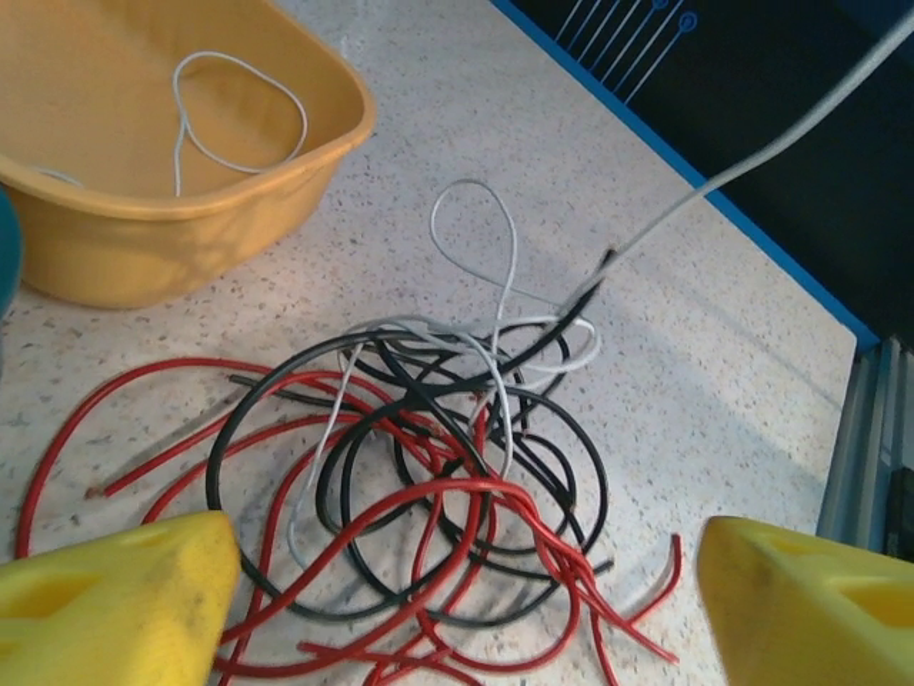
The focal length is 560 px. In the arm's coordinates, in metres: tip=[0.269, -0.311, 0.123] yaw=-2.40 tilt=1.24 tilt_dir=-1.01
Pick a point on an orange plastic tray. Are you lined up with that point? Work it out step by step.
Orange plastic tray: at (90, 110)
Spot straight below the gripper: (304, 664)
Offset right in the image ≈ -0.141 m
Offset up in the image ≈ 0.205 m
Image right, in the arm's axes = (cos(yaw), sin(yaw)) = (cos(-2.40), sin(-2.40)) = (-0.737, -0.675)
Image up, in the arm's axes = (-sin(yaw), cos(yaw)) = (0.675, -0.737)
Move = offset right · image right + offset up · image up = -0.141 · (-0.737, -0.675) + 0.205 · (0.675, -0.737) = (0.242, -0.056) m
Target = tip + move = (0.269, -0.311) + (0.242, -0.056) = (0.511, -0.367) m
Distance to move = √(0.242² + (-0.056)²) = 0.248 m
Lined up (within 0.02 m)? 0.248 ≥ 0.02, so no
